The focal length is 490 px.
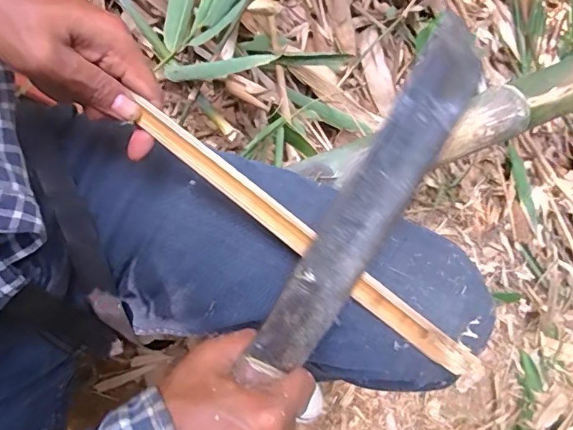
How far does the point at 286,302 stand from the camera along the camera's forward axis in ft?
1.01

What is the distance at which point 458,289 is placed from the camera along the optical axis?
1.125 feet

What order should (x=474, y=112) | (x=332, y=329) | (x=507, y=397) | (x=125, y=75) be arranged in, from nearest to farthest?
(x=125, y=75)
(x=332, y=329)
(x=474, y=112)
(x=507, y=397)

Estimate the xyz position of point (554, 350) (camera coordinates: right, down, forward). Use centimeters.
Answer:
(80.6, 40.7, 147.6)

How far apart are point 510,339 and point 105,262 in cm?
110.0

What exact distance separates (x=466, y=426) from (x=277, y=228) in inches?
36.31

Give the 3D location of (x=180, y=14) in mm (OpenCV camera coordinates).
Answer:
(-145, -275, 672)

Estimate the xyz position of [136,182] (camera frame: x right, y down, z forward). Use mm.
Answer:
(-119, -26, 387)

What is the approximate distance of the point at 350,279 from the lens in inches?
12.57

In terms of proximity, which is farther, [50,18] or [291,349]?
[291,349]

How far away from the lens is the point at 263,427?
0.28 m

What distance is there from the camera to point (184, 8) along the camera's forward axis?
0.67m

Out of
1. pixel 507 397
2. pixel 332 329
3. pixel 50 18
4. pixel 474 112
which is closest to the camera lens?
pixel 50 18

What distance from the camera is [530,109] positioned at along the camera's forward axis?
65.7cm

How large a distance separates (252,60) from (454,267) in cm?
36.0

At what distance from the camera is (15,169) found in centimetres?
32.9

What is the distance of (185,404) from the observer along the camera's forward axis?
0.926 ft

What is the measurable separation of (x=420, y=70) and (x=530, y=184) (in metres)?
1.20

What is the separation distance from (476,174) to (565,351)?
0.68m

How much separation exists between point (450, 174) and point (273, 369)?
3.068 ft

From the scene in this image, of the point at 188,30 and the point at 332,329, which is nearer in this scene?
the point at 332,329

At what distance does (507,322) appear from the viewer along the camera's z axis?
1.18m

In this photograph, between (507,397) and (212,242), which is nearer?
(212,242)
